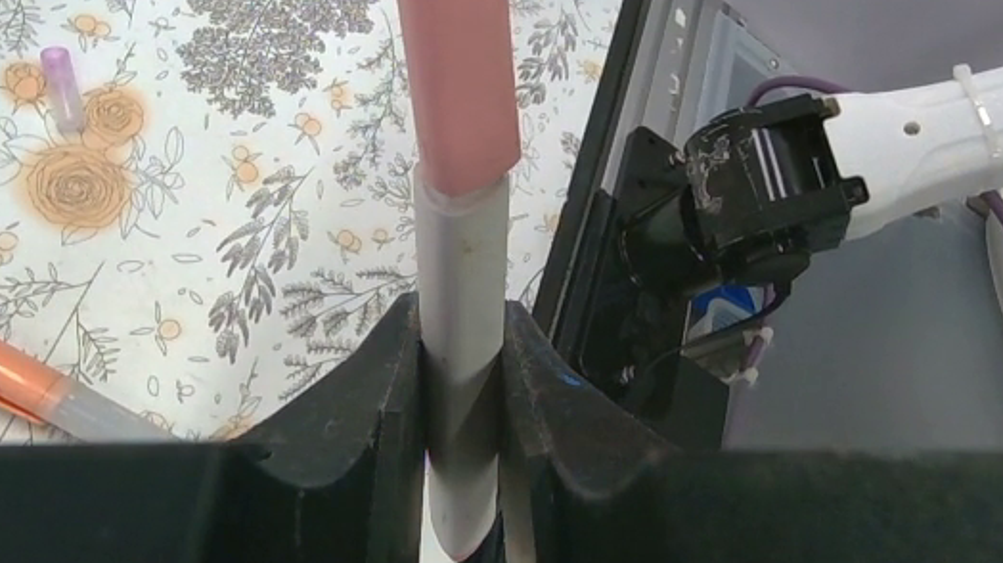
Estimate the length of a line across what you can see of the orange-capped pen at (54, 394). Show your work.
Real size ≈ 1.8 cm
Edge pixels: (41, 422), (64, 376)
Size in the image = √((64 - 41)² + (422 - 376)²) = 51 px
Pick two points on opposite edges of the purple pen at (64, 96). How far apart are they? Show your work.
Real size ≈ 4.0 cm
Edge pixels: (53, 48), (73, 132)
Size in the image = √((73 - 53)² + (132 - 48)²) = 86 px
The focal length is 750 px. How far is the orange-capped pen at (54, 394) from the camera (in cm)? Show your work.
Depth = focal length · real size / size in the image = 750 · 1.8 / 51 = 26.5 cm
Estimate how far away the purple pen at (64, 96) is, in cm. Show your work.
Depth = focal length · real size / size in the image = 750 · 4.0 / 86 = 34.9 cm
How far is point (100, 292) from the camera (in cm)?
32.4
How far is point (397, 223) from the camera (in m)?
0.412
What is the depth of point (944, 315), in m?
0.644
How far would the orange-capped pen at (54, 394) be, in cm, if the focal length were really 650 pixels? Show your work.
Depth = focal length · real size / size in the image = 650 · 1.8 / 51 = 22.9 cm
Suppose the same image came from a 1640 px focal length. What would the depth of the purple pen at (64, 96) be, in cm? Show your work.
Depth = focal length · real size / size in the image = 1640 · 4.0 / 86 = 76.3 cm
